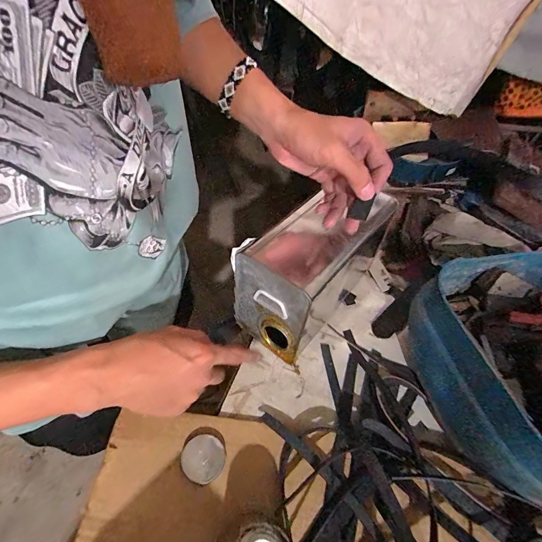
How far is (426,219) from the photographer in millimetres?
619

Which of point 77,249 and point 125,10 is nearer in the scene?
point 125,10

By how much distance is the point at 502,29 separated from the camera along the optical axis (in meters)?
0.700

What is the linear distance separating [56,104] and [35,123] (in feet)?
0.057

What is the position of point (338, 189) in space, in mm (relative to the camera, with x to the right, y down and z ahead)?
(76, -91, 364)

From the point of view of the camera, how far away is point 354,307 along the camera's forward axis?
0.538 metres

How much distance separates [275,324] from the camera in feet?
1.389

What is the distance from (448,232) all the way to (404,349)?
23.0 cm

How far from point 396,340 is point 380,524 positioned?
24.4 cm

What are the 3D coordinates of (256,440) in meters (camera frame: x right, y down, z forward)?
(-0.018, 0.203, 0.383)

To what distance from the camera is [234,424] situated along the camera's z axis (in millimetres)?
391

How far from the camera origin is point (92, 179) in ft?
0.772

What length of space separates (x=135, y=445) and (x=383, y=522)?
282 mm

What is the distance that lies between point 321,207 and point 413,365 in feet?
0.928

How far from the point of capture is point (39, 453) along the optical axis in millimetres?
989

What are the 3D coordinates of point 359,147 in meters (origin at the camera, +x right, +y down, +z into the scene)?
(0.090, -0.125, 0.332)

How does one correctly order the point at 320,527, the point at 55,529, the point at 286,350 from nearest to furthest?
the point at 320,527
the point at 286,350
the point at 55,529

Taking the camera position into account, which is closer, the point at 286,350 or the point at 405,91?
the point at 286,350

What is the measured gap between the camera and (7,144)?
0.180m

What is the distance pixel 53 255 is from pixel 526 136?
1019mm

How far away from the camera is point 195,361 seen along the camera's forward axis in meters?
0.321

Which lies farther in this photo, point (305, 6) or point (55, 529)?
point (55, 529)

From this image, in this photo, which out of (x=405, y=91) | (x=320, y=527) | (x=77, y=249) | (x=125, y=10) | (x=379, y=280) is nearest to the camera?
(x=125, y=10)
